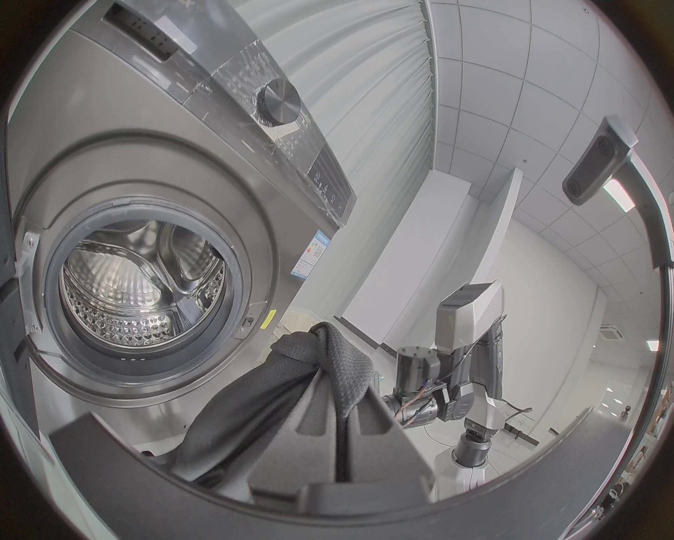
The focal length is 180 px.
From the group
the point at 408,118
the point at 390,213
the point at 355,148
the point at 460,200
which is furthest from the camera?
the point at 460,200

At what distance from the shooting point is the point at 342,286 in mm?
2099

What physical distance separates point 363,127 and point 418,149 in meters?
1.240

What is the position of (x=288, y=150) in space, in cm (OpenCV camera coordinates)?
(-6.7, -16.4, 22.1)

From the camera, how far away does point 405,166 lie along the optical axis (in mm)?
1763

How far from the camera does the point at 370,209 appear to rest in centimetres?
165.2

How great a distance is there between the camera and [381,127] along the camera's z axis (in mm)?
1130

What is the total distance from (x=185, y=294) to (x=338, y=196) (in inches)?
21.82

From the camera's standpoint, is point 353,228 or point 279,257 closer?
point 279,257

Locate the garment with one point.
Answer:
[281, 379]

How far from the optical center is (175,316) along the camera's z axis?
1.409 ft

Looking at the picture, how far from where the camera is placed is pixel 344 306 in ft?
8.301

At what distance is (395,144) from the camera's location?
139.2 cm

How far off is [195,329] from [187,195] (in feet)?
0.978

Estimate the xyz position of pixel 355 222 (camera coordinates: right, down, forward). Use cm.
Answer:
(15.7, -41.3, 155.8)

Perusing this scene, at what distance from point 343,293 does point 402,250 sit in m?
1.032

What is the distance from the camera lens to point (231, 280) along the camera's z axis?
286 millimetres

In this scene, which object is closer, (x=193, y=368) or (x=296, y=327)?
(x=193, y=368)
